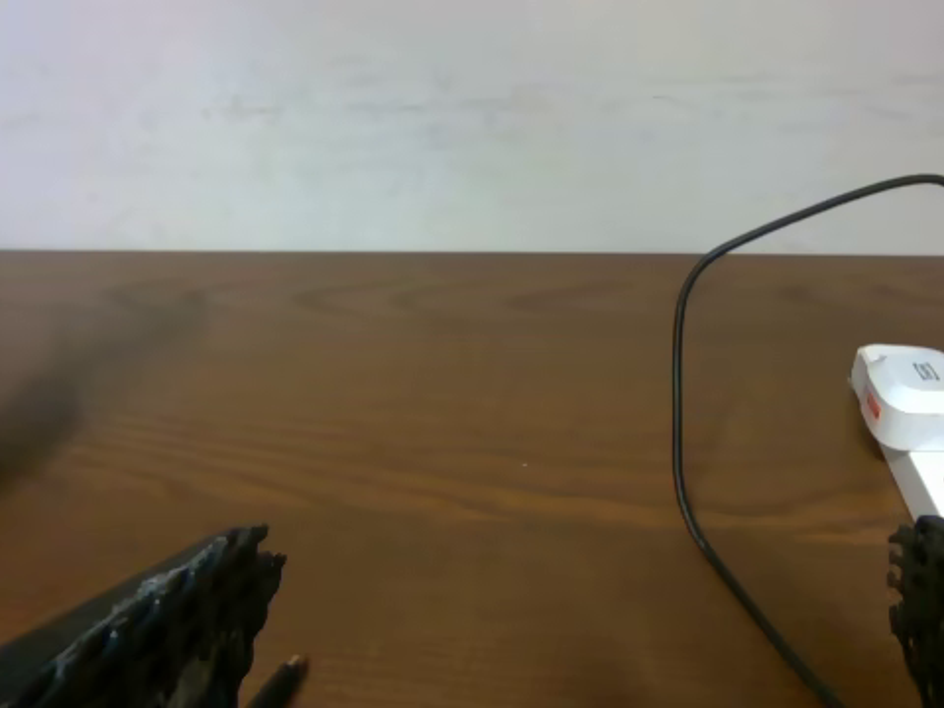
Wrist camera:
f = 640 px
How far forward is the white adapter @ (x=943, y=413), measured from the fingertips along where the gripper points? -> 19.7cm
How far sideways must you move the gripper to be aligned with the white adapter @ (x=943, y=413)? -> Right 18.1cm
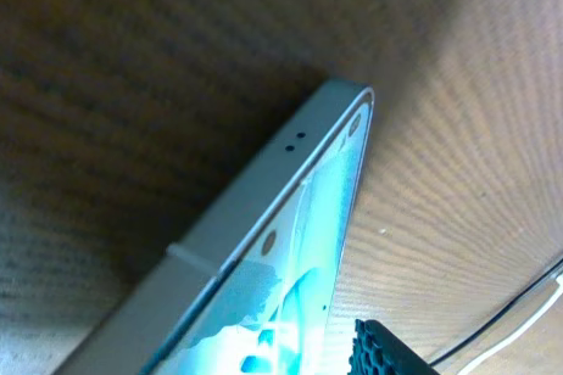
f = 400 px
How far sideways must you move the gripper to be aligned with the small rectangular smartphone? -> Right 0.1cm
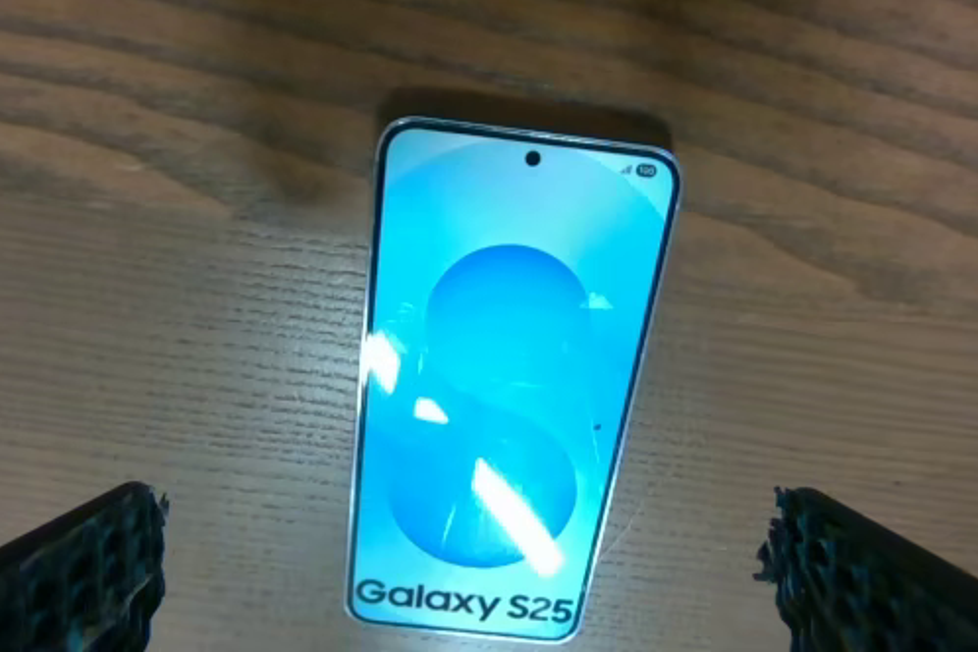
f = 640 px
How far sideways must you move the gripper to be aligned with the small rectangular smartphone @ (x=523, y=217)? -> Right 1.4cm
